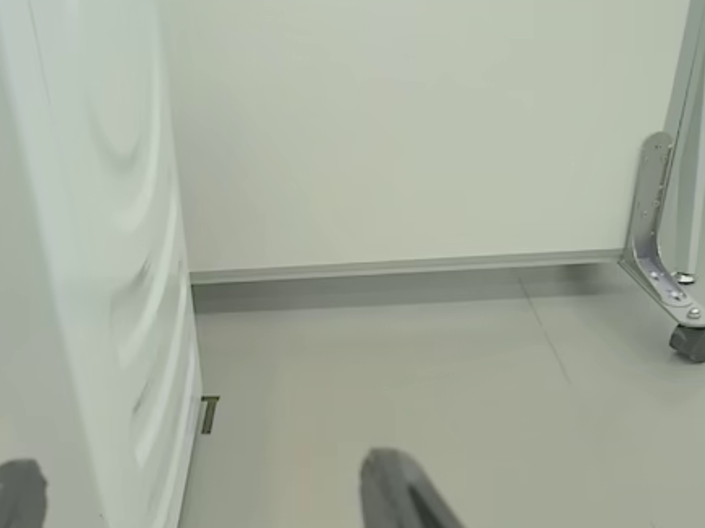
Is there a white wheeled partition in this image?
Yep.

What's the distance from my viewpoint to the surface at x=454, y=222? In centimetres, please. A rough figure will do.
Approximately 113 centimeters.

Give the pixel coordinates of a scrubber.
No scrubber in view.

